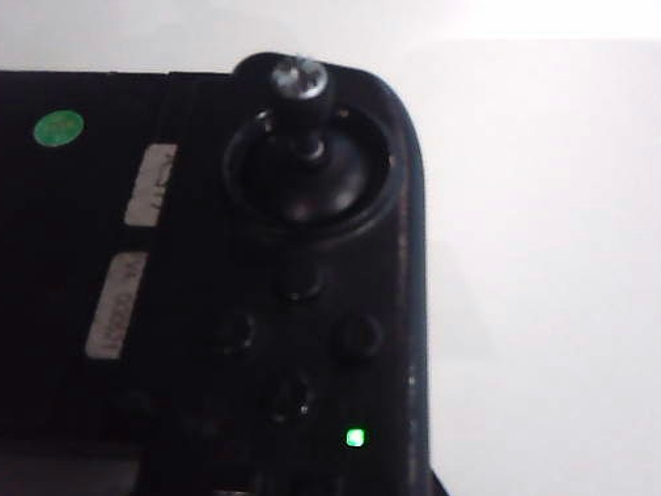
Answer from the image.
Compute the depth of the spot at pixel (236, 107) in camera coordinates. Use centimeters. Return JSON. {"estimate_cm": 10.9}
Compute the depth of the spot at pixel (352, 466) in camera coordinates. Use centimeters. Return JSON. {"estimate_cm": 7.5}
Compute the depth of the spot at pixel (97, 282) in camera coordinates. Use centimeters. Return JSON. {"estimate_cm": 10.4}
